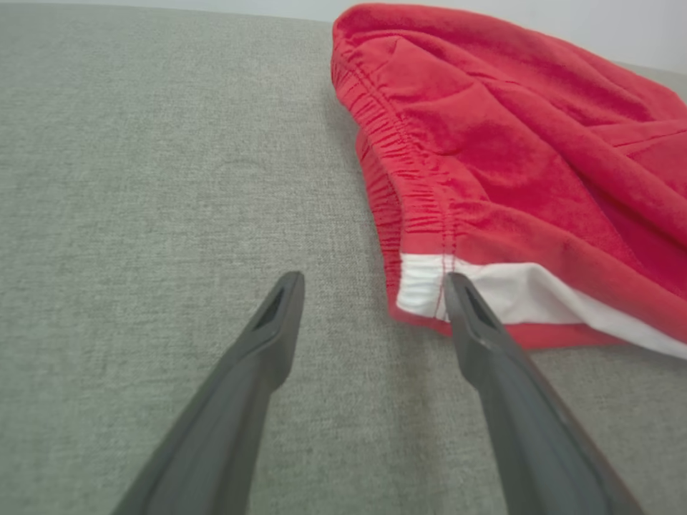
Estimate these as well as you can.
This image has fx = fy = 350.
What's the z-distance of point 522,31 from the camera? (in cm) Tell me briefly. From the lens, point 522,31 is about 17.5cm away.
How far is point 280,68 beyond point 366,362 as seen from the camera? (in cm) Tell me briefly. Relative to point 366,362, point 280,68 is further back by 10.9cm.
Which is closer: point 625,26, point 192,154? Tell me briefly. Of point 625,26 and point 192,154, nearest the camera position is point 192,154.
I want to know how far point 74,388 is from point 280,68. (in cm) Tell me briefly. distance from point 74,388 to point 280,68 is roughly 21.0cm
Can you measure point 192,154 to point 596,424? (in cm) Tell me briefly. Straight-line distance, point 192,154 to point 596,424: 20.3cm.
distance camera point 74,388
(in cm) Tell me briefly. Point 74,388 lies at roughly 10.7cm from the camera.
